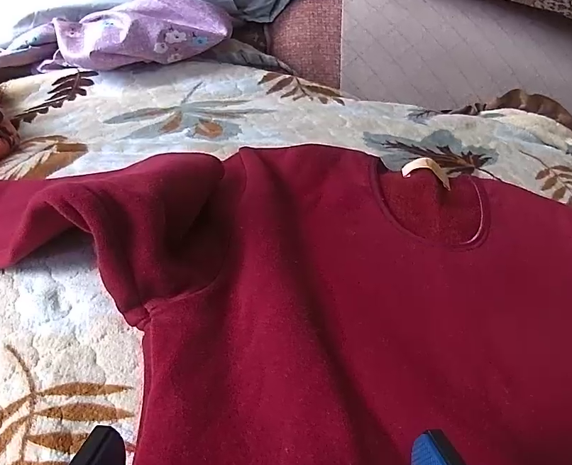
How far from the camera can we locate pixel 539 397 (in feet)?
0.65

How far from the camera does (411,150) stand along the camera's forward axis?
1.422 ft

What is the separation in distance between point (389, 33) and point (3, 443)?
0.60m

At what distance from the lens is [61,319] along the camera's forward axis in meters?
0.23

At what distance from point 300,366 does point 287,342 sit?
1.5cm

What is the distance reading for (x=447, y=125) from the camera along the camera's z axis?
0.51 m

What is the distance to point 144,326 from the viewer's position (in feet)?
0.71

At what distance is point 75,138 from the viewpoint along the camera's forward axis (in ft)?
1.38

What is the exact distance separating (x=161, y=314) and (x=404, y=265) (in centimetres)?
15.7

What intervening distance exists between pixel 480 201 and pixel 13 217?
377 mm

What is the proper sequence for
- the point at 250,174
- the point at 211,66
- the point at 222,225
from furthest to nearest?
the point at 211,66
the point at 250,174
the point at 222,225

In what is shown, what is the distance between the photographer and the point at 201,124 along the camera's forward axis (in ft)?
1.48

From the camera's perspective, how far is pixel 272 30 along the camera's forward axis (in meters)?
0.59

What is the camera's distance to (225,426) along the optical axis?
0.574 ft

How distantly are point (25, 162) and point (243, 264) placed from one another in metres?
0.29

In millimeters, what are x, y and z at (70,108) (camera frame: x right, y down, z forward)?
(-259, -165, 482)

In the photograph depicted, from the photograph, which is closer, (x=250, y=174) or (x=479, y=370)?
(x=479, y=370)

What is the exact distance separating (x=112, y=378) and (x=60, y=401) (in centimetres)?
3.0

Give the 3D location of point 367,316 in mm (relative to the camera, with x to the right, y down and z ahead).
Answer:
(46, 46, 239)

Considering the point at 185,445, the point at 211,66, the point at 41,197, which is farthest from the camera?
the point at 211,66

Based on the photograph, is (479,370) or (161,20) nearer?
(479,370)

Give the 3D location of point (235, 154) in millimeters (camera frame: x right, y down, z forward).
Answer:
(-39, -63, 343)
